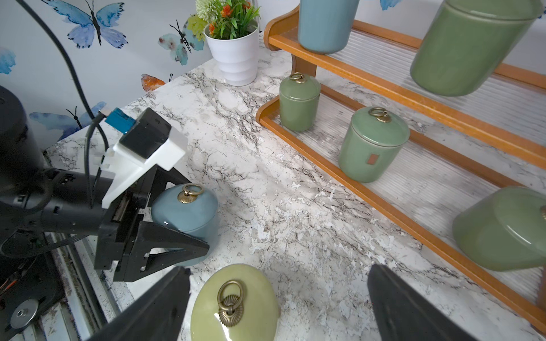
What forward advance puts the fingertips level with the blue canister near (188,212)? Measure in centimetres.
About 10.8 cm

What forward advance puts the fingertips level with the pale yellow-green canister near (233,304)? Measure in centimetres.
About 3.6 cm

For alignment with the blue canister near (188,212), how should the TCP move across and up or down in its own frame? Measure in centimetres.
Left 9.8 cm / down 4.8 cm

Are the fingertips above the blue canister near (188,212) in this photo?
No

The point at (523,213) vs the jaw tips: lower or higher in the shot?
Higher

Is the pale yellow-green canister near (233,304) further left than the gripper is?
Yes

